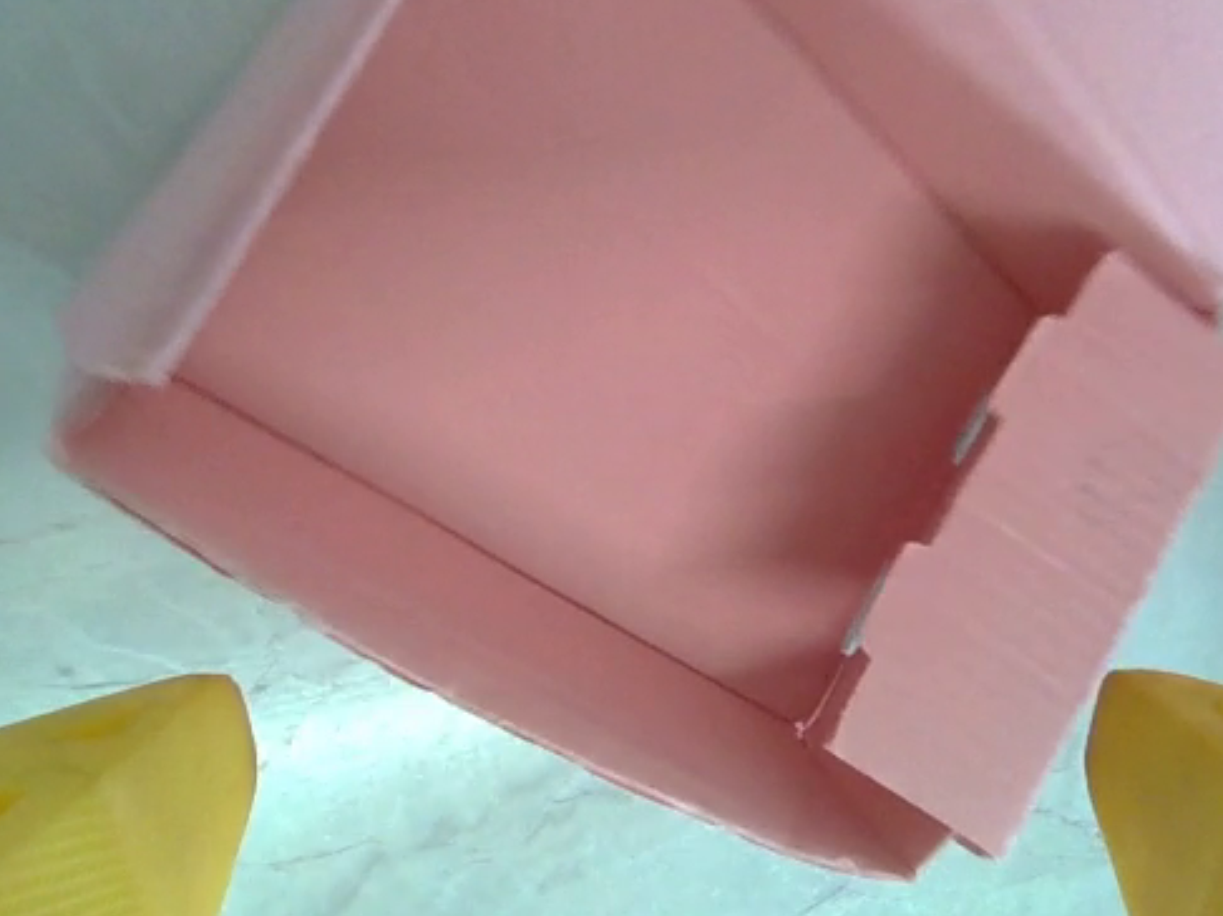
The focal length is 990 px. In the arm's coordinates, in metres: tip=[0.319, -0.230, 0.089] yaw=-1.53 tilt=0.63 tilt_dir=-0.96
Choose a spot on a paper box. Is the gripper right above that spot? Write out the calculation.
Paper box: at (678, 290)
Spot straight below the gripper: (441, 546)
Offset right in the image ≈ 0.044 m
Offset up in the image ≈ 0.036 m
Image right, in the arm's axes = (cos(yaw), sin(yaw)) = (cos(-1.53), sin(-1.53)) = (0.041, -0.999)
Image up, in the arm's axes = (-sin(yaw), cos(yaw)) = (0.999, 0.041)
Move = offset right × image right + offset up × image up = 0.044 × (0.041, -0.999) + 0.036 × (0.999, 0.041) = (0.038, -0.042) m
Goal = tip + move = (0.319, -0.230) + (0.038, -0.042) = (0.357, -0.272) m
Distance to move = √(0.038² + (-0.042)²) = 0.057 m
Lined up (within 0.02 m)? 0.057 ≥ 0.02, so no
